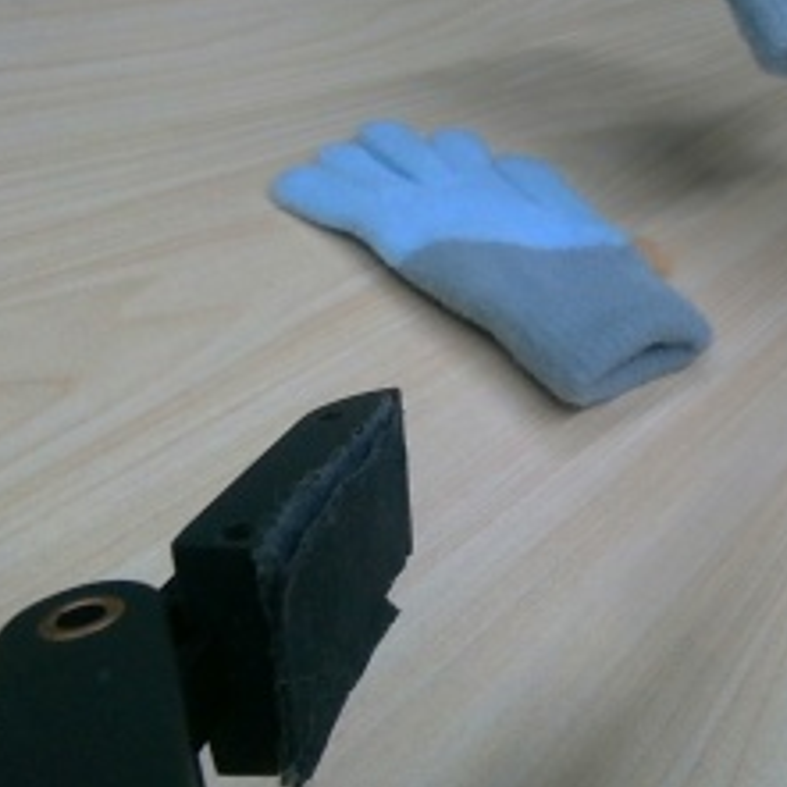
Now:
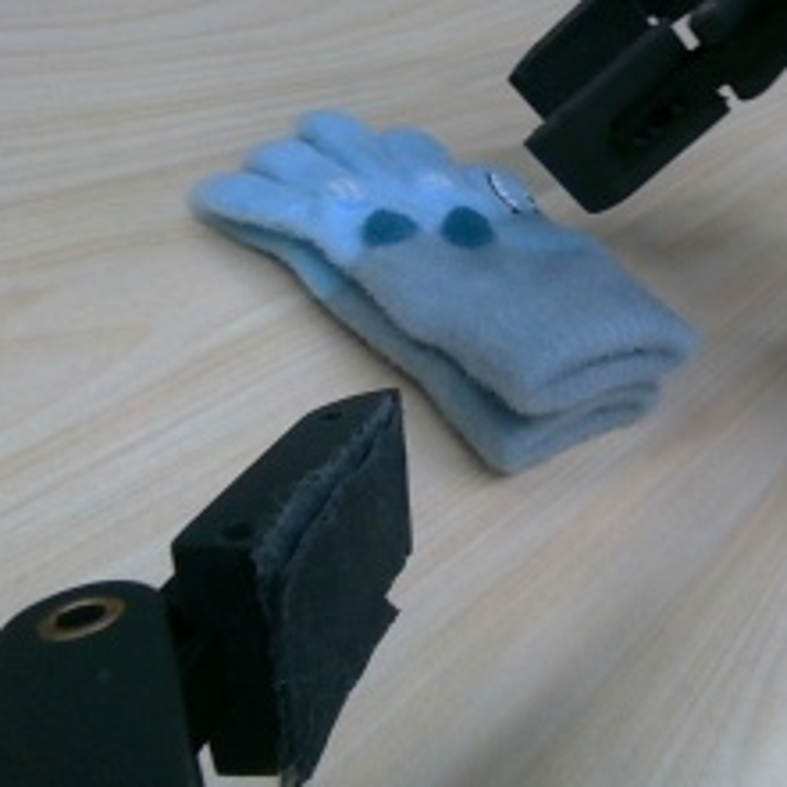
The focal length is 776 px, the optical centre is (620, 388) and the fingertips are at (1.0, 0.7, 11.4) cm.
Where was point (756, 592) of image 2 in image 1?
out of view
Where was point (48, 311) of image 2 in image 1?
[156, 295]
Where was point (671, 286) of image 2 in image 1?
[716, 250]
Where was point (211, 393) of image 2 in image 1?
[305, 358]
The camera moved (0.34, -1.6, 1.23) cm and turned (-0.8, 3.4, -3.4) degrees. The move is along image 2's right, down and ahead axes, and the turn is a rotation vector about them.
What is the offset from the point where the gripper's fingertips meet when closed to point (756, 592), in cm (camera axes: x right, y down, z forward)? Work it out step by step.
Match in image 1: out of view, so can't triangulate
Depth by eye ≈ 18.7 cm
Right of the camera = (x − centre x) × depth ÷ focal length = (756 − 620) × 18.7 ÷ 776 = 3.3 cm
Down from the camera = (y − centre y) × depth ÷ focal length = (592 − 388) × 18.7 ÷ 776 = 4.9 cm
From the fingertips = (right, down, depth) − fingertips = (3.3, 4.9, 18.7) − (1.0, 0.7, 11.4) = (2.3, 4.2, 7.3) cm
Between the fingers? no
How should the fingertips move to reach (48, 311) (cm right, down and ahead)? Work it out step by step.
Match in image 1: (156, 295)
Lens distortion: small
Without the rotation = (156, 295) rotated by (0.8, -3.4, 3.4) degrees = (97, 250)
Disparity in y = 250 − 311 = -61 px
Pixels from centre = 250 − 388 = -138 px
Depth = (focal length × move down − pixels from centre × move ahead) ÷ disparity = (776 × (-1.6) − (-138) × 1.23) ÷ (-61) = (-1241.6 − (-169.74)) ÷ (-61) = -1071.86 ÷ (-61) = 17.6 cm
Right of the camera ≈ -13.2 cm
Down from the camera ≈ -1.8 cm
From the fingertips = (right, down, depth) − fingertips = (-13.2, -1.8, 17.6) − (1.0, 0.7, 11.4) = (-14.2, -2.5, 6.2) cm
Between the fingers? no
